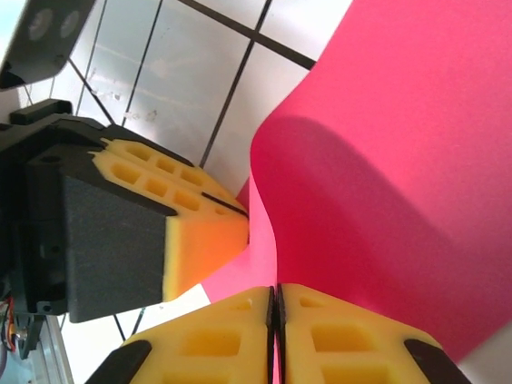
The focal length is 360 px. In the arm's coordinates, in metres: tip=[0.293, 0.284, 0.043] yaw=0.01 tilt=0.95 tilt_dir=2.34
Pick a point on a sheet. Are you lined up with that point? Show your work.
Sheet: at (432, 132)
Spot straight below the gripper: (344, 289)
Offset right in the picture ≈ 0.032 m
Offset up in the picture ≈ 0.045 m
Picture right, in the arm's axes = (cos(yaw), sin(yaw)) = (cos(0.01), sin(0.01)) = (1.000, 0.010)
Picture up, in the arm's axes = (-sin(yaw), cos(yaw)) = (-0.010, 1.000)
Move = offset right × picture right + offset up × picture up = 0.032 × (1.000, 0.010) + 0.045 × (-0.010, 1.000) = (0.032, 0.045) m
New position = tip + move = (0.293, 0.284) + (0.032, 0.045) = (0.325, 0.329) m
Length of the move = √(0.032² + 0.045²) = 0.055 m
Lined up (within 0.02 m)? 0.055 ≥ 0.02, so no
